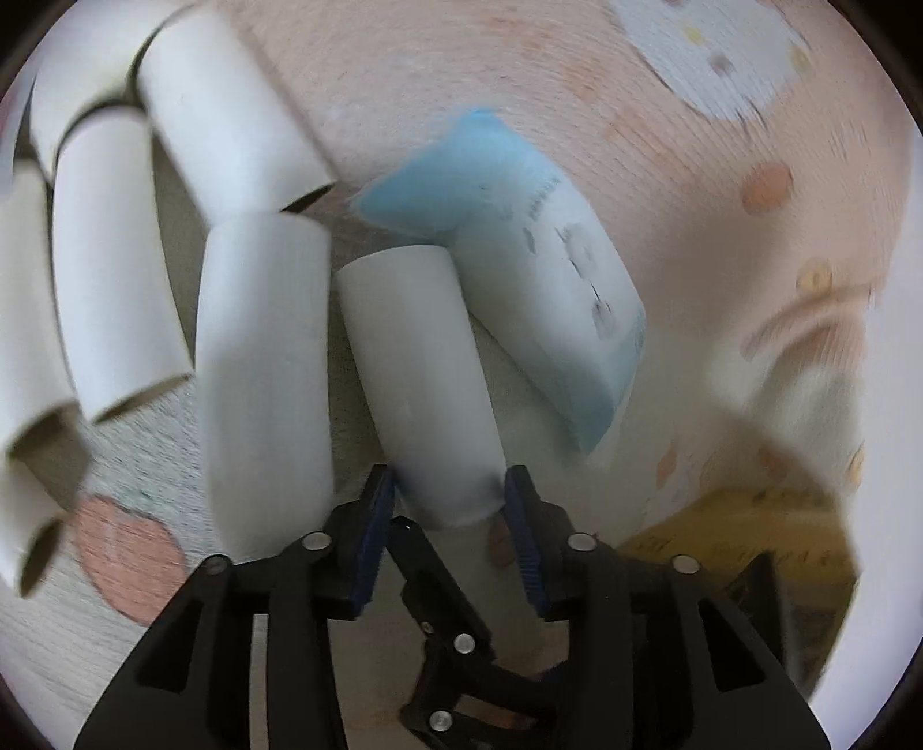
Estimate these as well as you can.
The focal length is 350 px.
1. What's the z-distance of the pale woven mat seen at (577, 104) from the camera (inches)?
5.4 inches.
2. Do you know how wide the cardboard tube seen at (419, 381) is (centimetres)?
4.2 centimetres.
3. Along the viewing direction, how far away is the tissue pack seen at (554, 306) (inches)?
5.4 inches.
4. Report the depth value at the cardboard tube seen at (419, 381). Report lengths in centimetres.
11.2 centimetres.
